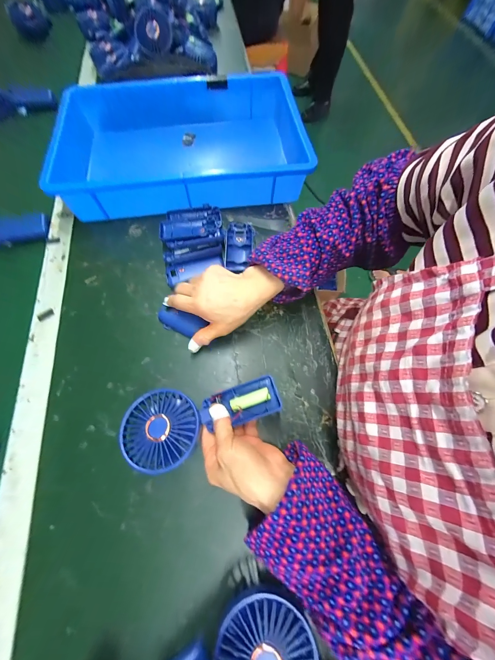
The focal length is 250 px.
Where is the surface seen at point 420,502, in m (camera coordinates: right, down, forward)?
(0.117, 0.117, 0.166)

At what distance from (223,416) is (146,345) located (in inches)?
6.52

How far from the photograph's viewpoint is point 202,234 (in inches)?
16.27

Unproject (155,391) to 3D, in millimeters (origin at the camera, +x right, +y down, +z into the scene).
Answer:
(-110, 74, 294)

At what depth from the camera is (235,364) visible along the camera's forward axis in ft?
1.14

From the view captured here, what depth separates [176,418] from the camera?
0.913 ft

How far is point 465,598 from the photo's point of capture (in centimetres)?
13.7

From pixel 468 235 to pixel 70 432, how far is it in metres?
0.46

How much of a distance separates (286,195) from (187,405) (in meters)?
0.40

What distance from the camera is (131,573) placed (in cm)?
26.2

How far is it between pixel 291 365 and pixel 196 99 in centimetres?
57.6

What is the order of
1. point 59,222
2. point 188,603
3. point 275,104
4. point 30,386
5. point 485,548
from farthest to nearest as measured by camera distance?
1. point 275,104
2. point 59,222
3. point 30,386
4. point 188,603
5. point 485,548

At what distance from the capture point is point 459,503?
152mm

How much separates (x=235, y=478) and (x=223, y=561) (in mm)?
124

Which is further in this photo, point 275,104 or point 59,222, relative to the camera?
point 275,104

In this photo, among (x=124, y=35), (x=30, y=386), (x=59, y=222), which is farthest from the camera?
(x=124, y=35)

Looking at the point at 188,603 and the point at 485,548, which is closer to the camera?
the point at 485,548

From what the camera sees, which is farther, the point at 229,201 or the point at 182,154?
the point at 182,154

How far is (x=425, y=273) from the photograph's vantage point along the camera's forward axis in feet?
0.68

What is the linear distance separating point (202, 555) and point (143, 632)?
0.274 feet

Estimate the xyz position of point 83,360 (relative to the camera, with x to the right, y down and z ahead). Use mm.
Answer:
(-230, 43, 345)

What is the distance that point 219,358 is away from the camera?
13.77 inches

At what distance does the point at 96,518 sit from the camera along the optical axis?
11.11 inches
